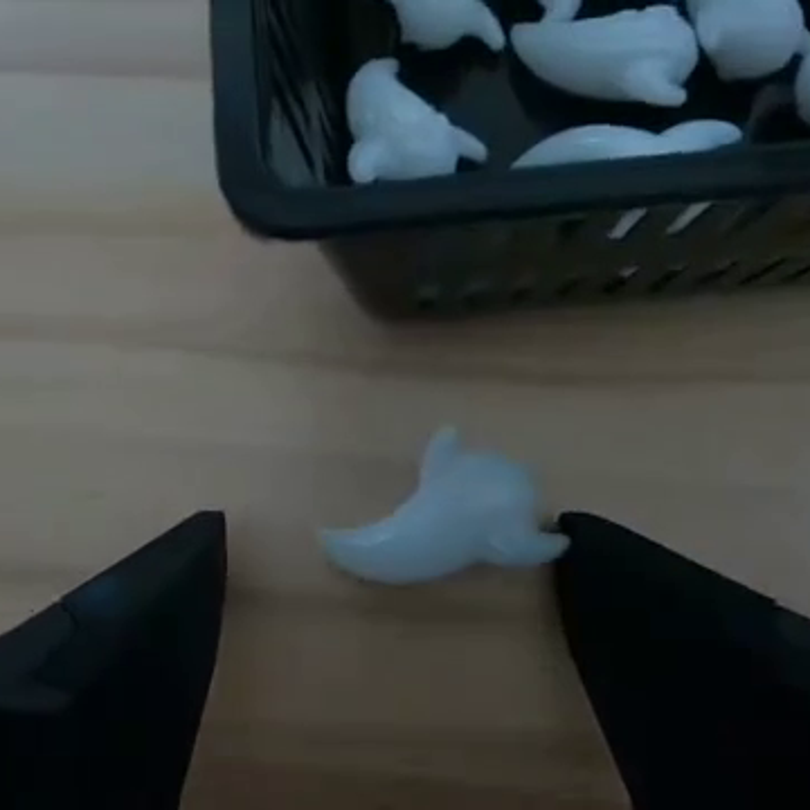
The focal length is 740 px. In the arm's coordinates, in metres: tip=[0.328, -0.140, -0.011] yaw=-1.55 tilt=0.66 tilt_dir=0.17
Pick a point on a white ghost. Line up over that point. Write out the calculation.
White ghost: pixel (439, 516)
Going straight down, the gripper lands at: (395, 532)
Offset right in the picture ~ 0.007 m
Offset up in the picture ~ 0.002 m
Picture right, in the arm's axes = (cos(yaw), sin(yaw)) = (cos(-1.55), sin(-1.55)) = (0.021, -1.000)
Picture up, in the arm's axes = (-sin(yaw), cos(yaw)) = (1.000, 0.021)
Move = offset right * picture right + offset up * picture up = 0.007 * (0.021, -1.000) + 0.002 * (1.000, 0.021) = (0.002, -0.007) m
Target = tip + move = (0.328, -0.140) + (0.002, -0.007) = (0.330, -0.147) m
Length of the move = sqrt(0.002**2 + (-0.007)**2) = 0.007 m
Lined up before moving (within 0.02 m)? 0.007 < 0.02, so yes
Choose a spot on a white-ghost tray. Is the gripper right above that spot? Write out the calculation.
White-ghost tray: pixel (277, 138)
Going straight down, the gripper lands at: (395, 532)
Offset right in the picture ~ -0.010 m
Offset up in the picture ~ 0.037 m
Picture right, in the arm's axes = (cos(yaw), sin(yaw)) = (cos(-1.55), sin(-1.55)) = (0.021, -1.000)
Picture up, in the arm's axes = (-sin(yaw), cos(yaw)) = (1.000, 0.021)
Move = offset right * picture right + offset up * picture up = -0.010 * (0.021, -1.000) + 0.037 * (1.000, 0.021) = (0.037, 0.011) m
Target = tip + move = (0.328, -0.140) + (0.037, 0.011) = (0.365, -0.129) m
Length of the move = sqrt(0.037**2 + 0.011**2) = 0.039 m
Lined up (within 0.02 m)? 0.039 >= 0.02, so no
